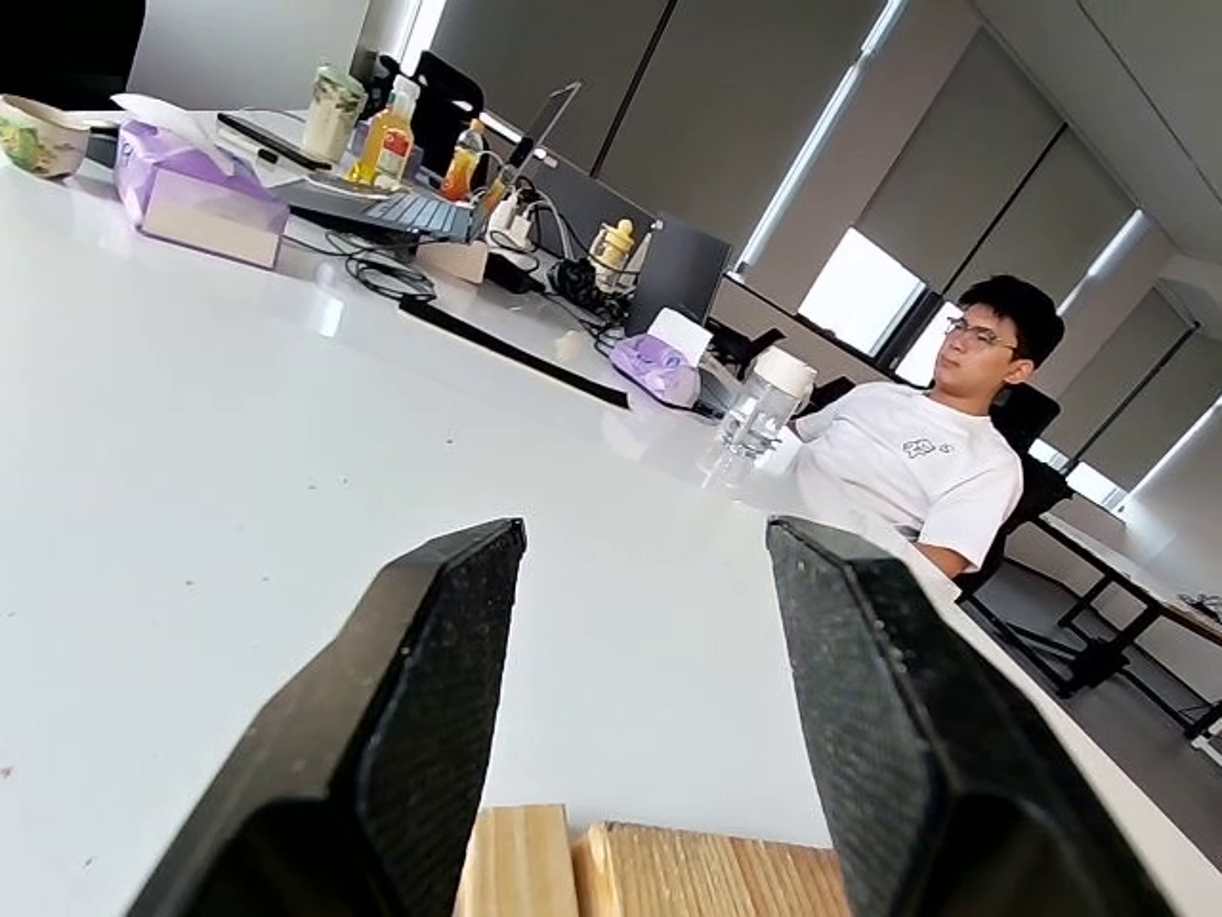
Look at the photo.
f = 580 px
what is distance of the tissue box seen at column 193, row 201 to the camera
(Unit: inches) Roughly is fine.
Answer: 17 inches.
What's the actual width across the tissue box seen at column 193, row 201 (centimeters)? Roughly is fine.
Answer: 8 centimeters.
